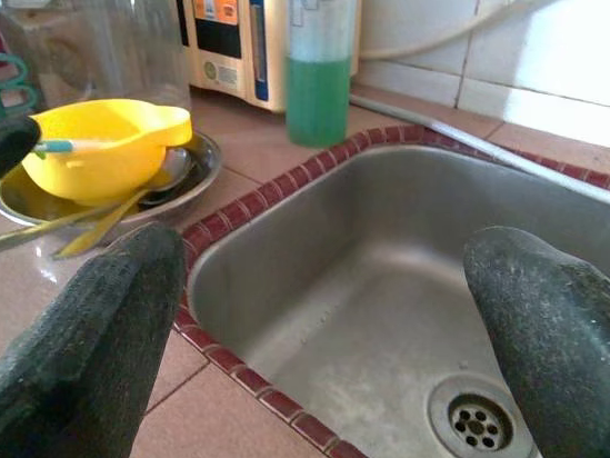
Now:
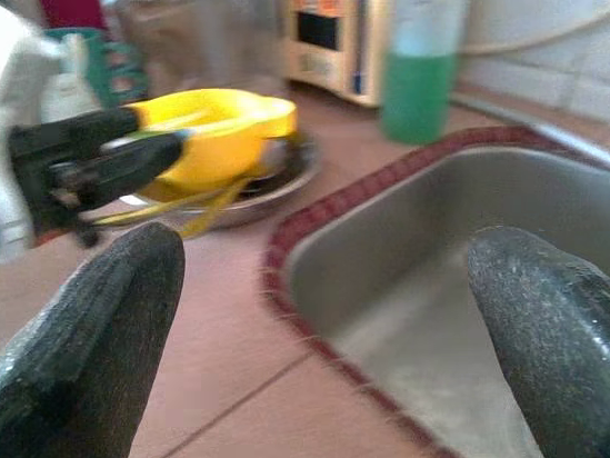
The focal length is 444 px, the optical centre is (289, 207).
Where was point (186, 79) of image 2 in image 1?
[81, 90]
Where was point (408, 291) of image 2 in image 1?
[325, 292]
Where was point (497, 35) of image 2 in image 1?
[389, 40]
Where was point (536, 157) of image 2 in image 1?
[432, 154]
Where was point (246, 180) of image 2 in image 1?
[144, 192]
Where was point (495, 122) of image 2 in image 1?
[394, 123]
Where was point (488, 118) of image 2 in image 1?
[388, 119]
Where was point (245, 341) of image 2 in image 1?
hidden
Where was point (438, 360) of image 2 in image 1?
[356, 356]
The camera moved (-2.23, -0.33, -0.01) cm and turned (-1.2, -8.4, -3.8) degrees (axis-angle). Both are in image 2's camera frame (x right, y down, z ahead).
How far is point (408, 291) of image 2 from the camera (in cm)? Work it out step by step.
Match in image 1: (325, 292)
Lens distortion: small
Corrected for the turn = (325, 292) rotated by (1.2, 8.4, 3.8) degrees = (386, 289)
Shift in x = 386 − 408 = -22 px
Pixels from centre = 386 − 289 = 97 px
Depth = (focal length × move right − pixels from centre × move ahead) ÷ shift = (444 × (-2.23) − 97 × (-0.01)) ÷ (-22) = (-990.12 − (-0.97)) ÷ (-22) = -989.15 ÷ (-22) = 45.0 cm
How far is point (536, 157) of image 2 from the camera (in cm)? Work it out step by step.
Match in image 1: (432, 154)
Lens distortion: small
Corrected for the turn = (432, 154) rotated by (1.2, 8.4, 3.8) degrees = (512, 153)
Shift in x = 512 − 536 = -24 px
Pixels from centre = 512 − 289 = 223 px
Depth = (focal length × move right − pixels from centre × move ahead) ÷ shift = (444 × (-2.23) − 223 × (-0.01)) ÷ (-24) = (-990.12 − (-2.23)) ÷ (-24) = -987.89 ÷ (-24) = 41.2 cm
